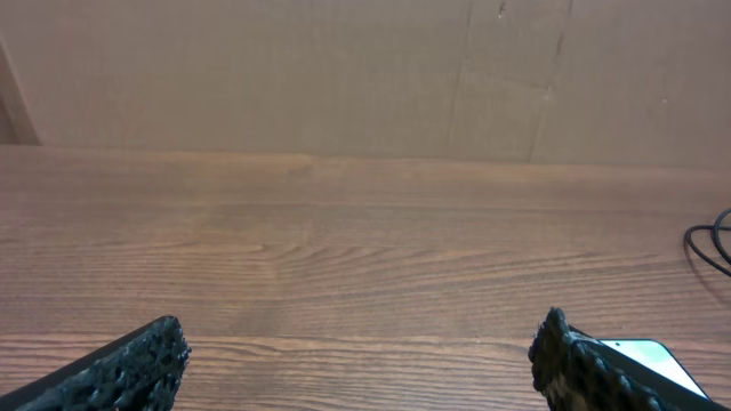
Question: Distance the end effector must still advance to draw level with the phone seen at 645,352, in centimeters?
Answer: 13.7 cm

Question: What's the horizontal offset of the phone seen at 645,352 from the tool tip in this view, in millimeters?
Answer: Right by 219 mm

